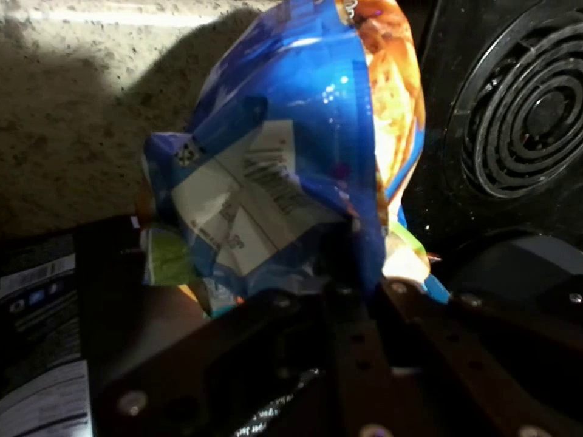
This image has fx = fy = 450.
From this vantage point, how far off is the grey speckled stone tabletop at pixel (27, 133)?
Close to 0.257 m.

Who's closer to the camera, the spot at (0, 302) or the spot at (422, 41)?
The spot at (0, 302) is nearer.

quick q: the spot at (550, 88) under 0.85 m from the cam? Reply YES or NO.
YES.

